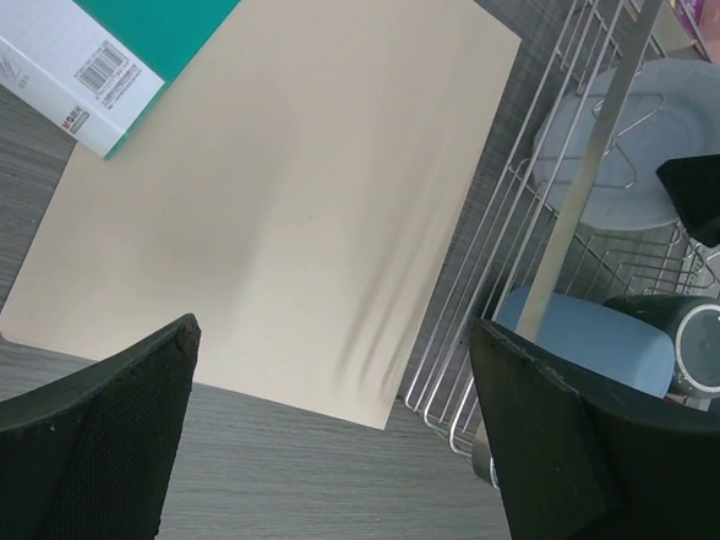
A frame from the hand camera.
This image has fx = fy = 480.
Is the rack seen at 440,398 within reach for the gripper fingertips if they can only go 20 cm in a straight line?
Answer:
no
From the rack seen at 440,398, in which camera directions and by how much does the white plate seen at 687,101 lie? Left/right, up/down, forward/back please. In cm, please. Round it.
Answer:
right by 17 cm, up by 22 cm and back by 4 cm
